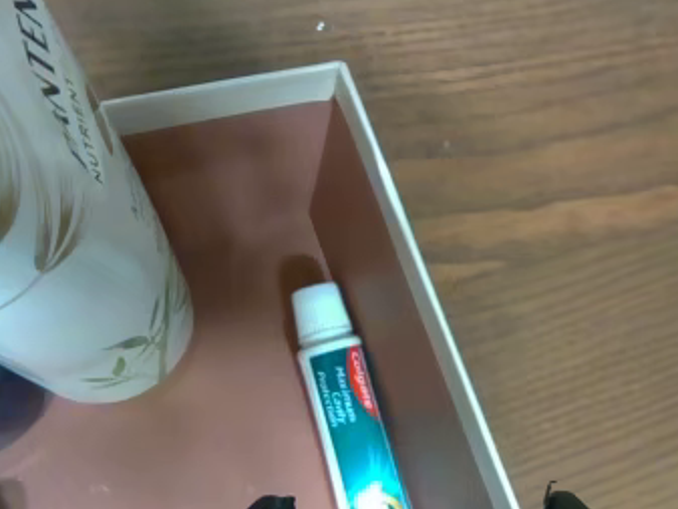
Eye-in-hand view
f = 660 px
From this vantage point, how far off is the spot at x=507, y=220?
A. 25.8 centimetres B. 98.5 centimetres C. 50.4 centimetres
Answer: A. 25.8 centimetres
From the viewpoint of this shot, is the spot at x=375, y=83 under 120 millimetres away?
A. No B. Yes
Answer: A. No
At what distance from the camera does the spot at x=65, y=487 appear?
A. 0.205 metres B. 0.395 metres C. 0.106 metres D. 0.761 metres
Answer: A. 0.205 metres
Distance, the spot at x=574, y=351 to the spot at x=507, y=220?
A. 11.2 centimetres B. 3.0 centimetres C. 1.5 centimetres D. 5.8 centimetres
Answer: D. 5.8 centimetres
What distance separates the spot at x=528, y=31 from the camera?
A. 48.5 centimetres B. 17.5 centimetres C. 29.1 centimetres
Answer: C. 29.1 centimetres
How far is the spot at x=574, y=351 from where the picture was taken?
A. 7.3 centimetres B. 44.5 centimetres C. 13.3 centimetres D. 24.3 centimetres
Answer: D. 24.3 centimetres
